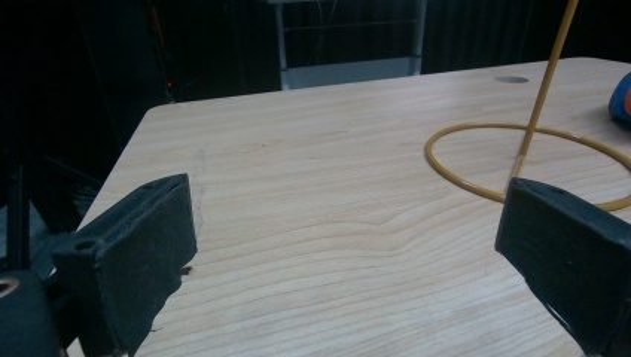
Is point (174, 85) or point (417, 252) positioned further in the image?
point (174, 85)

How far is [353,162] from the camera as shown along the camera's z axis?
0.287m

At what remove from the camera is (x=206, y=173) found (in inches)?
11.16

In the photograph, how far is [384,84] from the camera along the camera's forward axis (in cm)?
51.9

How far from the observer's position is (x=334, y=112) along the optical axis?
409 millimetres

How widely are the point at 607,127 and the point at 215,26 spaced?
1.570m

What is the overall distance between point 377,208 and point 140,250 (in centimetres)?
17.7

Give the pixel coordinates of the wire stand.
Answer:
(548,78)

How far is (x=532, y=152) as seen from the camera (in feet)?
0.942

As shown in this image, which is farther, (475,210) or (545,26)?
(545,26)

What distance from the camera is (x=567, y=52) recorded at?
123.9 centimetres

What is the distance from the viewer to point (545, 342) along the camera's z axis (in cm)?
13.5

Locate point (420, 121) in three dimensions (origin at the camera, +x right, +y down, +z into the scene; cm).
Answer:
(12.2, -6.5, 37.0)

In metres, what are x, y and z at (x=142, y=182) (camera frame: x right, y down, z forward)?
(-0.147, 0.004, 0.275)

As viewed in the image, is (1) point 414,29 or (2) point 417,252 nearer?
(2) point 417,252

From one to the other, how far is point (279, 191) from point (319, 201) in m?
0.035

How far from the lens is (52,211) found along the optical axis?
44.13 inches

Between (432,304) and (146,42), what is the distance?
134.9cm
